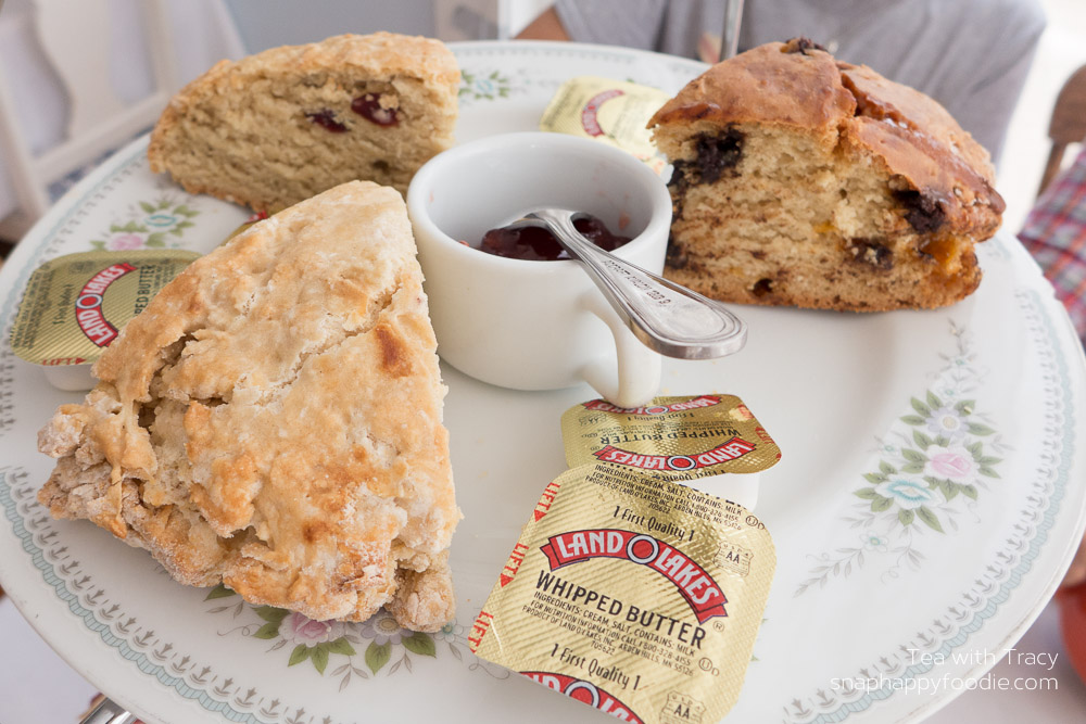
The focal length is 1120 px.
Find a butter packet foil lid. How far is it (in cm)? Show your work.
Location: (670, 436)
Edge pixels: (562, 432), (779, 447)
Span in pixels = sqrt((779 - 562)^2 + (447 - 432)^2) = 218 px
Real span ≈ 4.8 cm
Distance = focal length * real span / span in pixels = 1120 * 4.8 / 218 = 24.7 cm
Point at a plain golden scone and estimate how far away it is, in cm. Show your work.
Location: (279, 422)
Edge pixels: (240, 592), (335, 188)
Span in pixels = sqrt((335 - 240)^2 + (592 - 188)^2) = 415 px
Real span ≈ 8.0 cm
Distance = focal length * real span / span in pixels = 1120 * 8.0 / 415 = 21.6 cm
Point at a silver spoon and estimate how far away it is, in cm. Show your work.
Location: (648, 297)
Edge pixels: (525, 215), (735, 352)
Span in pixels = sqrt((735 - 525)^2 + (352 - 215)^2) = 251 px
Real span ≈ 5.3 cm
Distance = focal length * real span / span in pixels = 1120 * 5.3 / 251 = 23.6 cm
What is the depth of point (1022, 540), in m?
0.233
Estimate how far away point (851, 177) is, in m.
0.283
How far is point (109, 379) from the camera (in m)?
0.225
